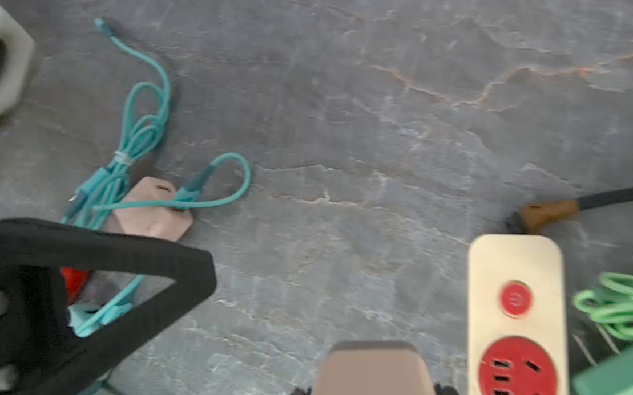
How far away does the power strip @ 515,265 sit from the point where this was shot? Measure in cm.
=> 18.7 centimeters
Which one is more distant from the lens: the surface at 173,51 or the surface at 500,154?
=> The surface at 173,51
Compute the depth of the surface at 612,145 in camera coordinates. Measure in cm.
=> 20.3 centimeters
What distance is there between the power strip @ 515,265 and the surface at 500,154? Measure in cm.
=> 7.1 centimeters
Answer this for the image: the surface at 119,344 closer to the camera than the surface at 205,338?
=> Yes
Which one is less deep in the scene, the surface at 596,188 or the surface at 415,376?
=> The surface at 415,376
